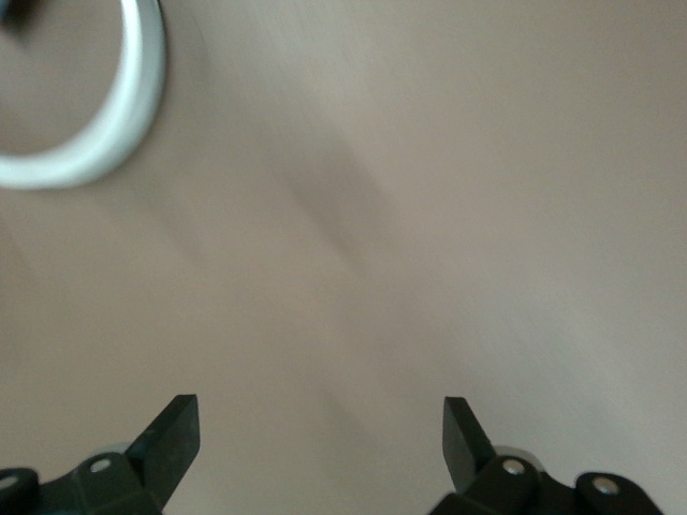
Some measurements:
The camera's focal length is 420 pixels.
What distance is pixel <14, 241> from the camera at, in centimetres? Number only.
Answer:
26.6
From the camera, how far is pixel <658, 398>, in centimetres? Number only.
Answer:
24.8
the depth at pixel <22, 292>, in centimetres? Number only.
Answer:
27.3
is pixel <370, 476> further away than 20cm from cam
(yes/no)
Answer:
Yes.
